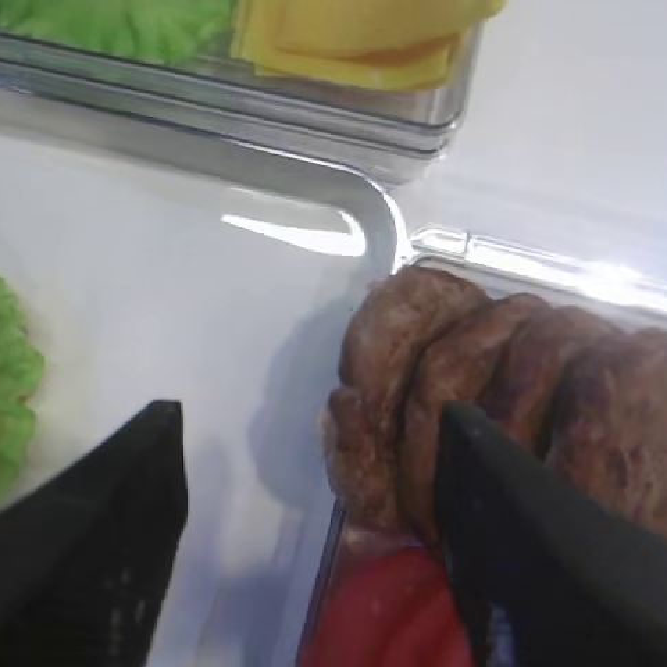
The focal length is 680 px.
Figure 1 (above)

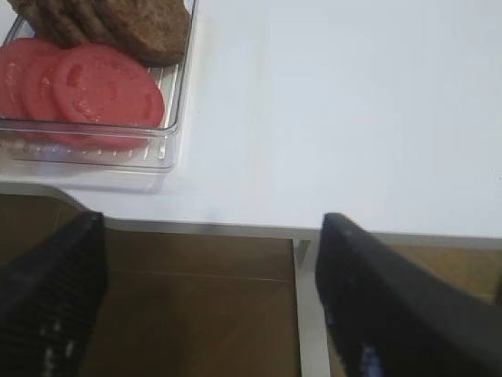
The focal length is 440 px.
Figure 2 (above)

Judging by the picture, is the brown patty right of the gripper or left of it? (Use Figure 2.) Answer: left
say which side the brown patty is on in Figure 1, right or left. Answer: right
